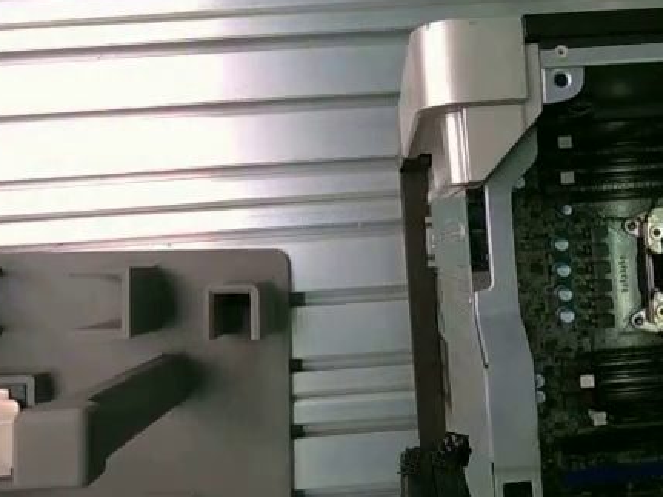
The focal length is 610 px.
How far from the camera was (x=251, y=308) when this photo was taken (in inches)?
13.15

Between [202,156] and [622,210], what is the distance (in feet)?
0.83

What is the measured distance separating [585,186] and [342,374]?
0.602 ft

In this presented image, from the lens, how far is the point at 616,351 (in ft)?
1.12

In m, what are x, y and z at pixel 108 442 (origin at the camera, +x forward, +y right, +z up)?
(0.261, -0.091, -0.080)

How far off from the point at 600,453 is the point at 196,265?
263 millimetres

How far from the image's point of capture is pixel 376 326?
373 mm

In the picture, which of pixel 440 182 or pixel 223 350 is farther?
pixel 223 350

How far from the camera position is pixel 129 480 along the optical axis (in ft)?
1.24

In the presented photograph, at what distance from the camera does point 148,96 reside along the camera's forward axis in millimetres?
384

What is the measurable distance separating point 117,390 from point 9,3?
0.26 metres

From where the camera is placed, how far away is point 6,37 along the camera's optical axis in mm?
392

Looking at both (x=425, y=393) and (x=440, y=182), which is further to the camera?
(x=425, y=393)

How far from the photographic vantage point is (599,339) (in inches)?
13.56

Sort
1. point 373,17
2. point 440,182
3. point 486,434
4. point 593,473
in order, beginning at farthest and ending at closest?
point 373,17 > point 593,473 > point 440,182 > point 486,434

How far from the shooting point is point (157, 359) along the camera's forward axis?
0.35m

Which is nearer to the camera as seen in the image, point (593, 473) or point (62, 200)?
point (593, 473)

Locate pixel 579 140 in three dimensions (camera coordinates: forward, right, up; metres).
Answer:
(0.344, 0.145, 0.063)

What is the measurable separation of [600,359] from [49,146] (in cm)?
35.5

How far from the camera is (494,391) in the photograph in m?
0.20

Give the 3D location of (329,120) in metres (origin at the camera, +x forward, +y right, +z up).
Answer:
(0.376, 0.000, 0.079)

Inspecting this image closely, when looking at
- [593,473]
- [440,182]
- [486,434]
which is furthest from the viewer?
[593,473]

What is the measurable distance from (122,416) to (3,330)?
147 mm
